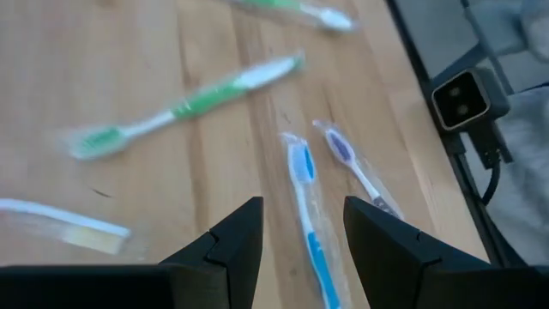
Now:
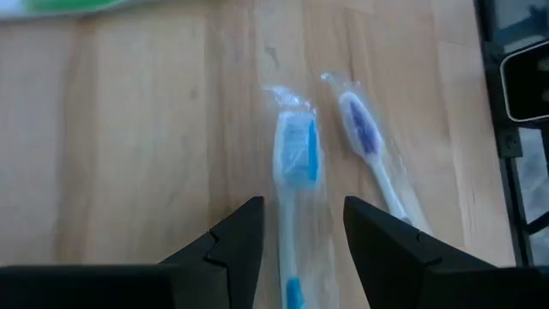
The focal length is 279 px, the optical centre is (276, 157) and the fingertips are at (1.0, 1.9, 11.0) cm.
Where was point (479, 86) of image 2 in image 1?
[424, 111]
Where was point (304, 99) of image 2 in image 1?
[300, 136]
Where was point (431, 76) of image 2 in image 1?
[385, 111]
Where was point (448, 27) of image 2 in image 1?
[392, 79]
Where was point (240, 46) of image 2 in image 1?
[267, 116]
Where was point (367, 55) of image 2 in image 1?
[340, 106]
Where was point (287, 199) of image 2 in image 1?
[299, 187]
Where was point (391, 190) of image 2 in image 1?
[366, 180]
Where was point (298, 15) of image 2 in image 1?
[296, 93]
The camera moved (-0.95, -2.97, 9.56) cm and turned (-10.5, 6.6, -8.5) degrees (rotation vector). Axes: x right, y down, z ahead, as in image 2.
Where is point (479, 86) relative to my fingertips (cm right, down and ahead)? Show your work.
In image 1: (424, 111)
Lens distortion: small
Corrected for the turn = (424, 111) rotated by (10.5, -6.6, 8.5) degrees = (399, 81)
Shift in x = 399 - 479 = -80 px
Pixels from centre = 399 - 276 = 123 px
Depth = (focal length * move right - pixels from centre * move ahead) / shift = (279 * (-0.95) - 123 * 9.56) / (-80) = (-265.05 - 1175.88) / (-80) = -1440.93 / (-80) = 18.0 cm
Right of the camera: about 13.3 cm
Down from the camera: about -4.6 cm
From the fingertips = (right, down, depth) - fingertips = (13.3, -4.6, 18.0) - (1.0, 1.9, 11.0) = (12.3, -6.5, 7.0) cm
Between the fingers? no
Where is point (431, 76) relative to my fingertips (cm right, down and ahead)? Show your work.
In image 1: (385, 111)
Lens distortion: small
Corrected for the turn = (385, 111) rotated by (10.5, -6.6, 8.5) degrees = (362, 74)
Shift in x = 362 - 431 = -69 px
Pixels from centre = 362 - 276 = 86 px
Depth = (focal length * move right - pixels from centre * move ahead) / shift = (279 * (-0.95) - 86 * 9.56) / (-69) = (-265.05 - 822.16) / (-69) = -1087.21 / (-69) = 15.8 cm
Right of the camera = (x - centre x) * depth / focal length = (431 - 276) * 15.8 / 279 = 8.8 cm
Down from the camera = (y - centre y) * depth / focal length = (76 - 157) * 15.8 / 279 = -4.6 cm
From the fingertips = (right, down, depth) - fingertips = (8.8, -4.6, 15.8) - (1.0, 1.9, 11.0) = (7.8, -6.5, 4.8) cm
Between the fingers? no
